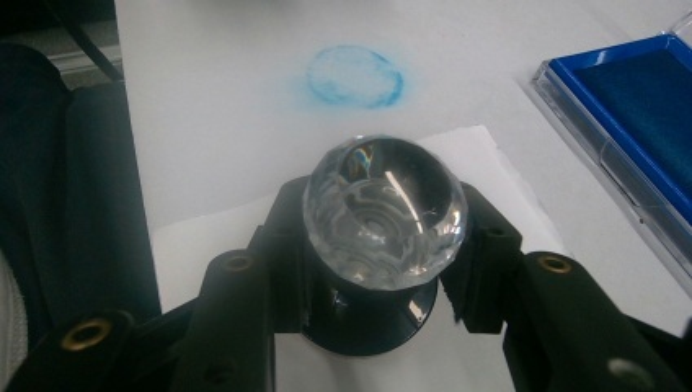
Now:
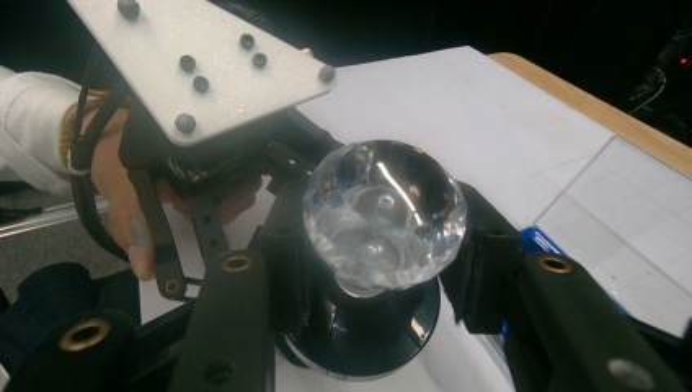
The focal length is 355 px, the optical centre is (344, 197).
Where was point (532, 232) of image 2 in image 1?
[668, 40]
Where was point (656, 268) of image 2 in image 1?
out of view
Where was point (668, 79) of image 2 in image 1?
out of view
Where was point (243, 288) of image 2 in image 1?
on the gripper
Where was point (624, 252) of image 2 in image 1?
out of view
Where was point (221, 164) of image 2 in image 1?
out of view
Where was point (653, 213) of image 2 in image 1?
out of view
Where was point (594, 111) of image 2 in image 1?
out of view
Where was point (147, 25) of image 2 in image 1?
out of view
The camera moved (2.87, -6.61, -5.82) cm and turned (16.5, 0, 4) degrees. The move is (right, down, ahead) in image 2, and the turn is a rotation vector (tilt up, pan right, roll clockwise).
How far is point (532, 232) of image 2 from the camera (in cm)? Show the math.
Match in image 1: (668, 40)
Lens distortion: small
Corrected for the turn = (668, 40) rotated by (-16.5, 0, -4) degrees = (633, 131)
Parallax in x = 633 − 532 = 101 px
Pixels from centre = 633 − 344 = 289 px
Depth = (focal length × move right − pixels from centre × move ahead) / parallax = (355 × 2.87 − 289 × (-5.82)) / 101 = (1018.85 − (-1681.98)) / 101 = 2700.83 / 101 = 26.7 cm
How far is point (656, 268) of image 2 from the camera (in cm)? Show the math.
Match in image 1: out of view, so can't triangulate
Depth ≈ 26.9 cm
